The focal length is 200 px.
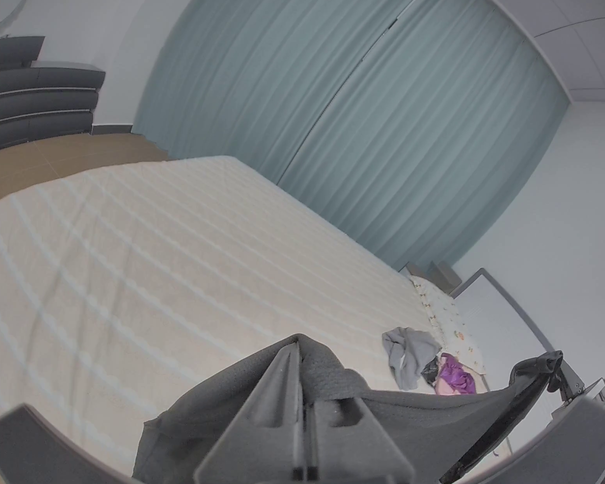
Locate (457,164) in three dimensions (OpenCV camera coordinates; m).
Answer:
(1.190, -0.603, 1.253)

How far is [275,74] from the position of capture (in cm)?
120.5

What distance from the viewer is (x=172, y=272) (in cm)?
37.6

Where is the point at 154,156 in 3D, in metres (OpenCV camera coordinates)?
(-1.271, -0.736, 1.417)

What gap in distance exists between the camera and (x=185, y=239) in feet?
1.53

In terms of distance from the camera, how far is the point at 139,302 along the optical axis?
0.29 meters

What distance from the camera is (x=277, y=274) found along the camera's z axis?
1.911ft

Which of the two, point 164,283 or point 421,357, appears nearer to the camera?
point 164,283

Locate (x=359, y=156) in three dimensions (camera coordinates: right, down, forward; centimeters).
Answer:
(41.4, -62.2, 137.2)

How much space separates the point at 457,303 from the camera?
1278 millimetres

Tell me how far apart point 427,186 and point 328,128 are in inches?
34.11

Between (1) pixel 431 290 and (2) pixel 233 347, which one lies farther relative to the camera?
(1) pixel 431 290

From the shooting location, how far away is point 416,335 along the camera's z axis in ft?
1.83

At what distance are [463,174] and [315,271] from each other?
1.48 m

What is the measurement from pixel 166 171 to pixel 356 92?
4.245 feet

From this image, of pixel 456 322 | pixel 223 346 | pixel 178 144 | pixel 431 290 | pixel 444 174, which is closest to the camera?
pixel 223 346

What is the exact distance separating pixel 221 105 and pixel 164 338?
1.69m

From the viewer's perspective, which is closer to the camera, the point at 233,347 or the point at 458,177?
the point at 233,347

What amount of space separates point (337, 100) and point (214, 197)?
1.14m

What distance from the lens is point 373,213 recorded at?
152.9cm

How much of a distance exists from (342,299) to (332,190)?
1028 millimetres

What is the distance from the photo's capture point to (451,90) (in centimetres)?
103.6

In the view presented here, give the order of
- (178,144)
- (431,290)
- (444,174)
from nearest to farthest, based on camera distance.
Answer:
1. (431,290)
2. (444,174)
3. (178,144)
